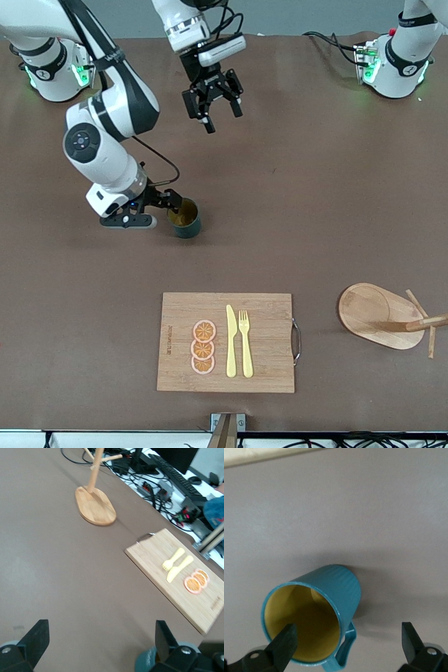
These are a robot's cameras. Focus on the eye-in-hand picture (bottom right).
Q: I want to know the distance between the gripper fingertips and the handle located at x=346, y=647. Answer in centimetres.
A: Distance is 6.4 centimetres.
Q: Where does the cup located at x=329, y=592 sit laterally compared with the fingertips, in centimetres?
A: 1.7 centimetres left, approximately.
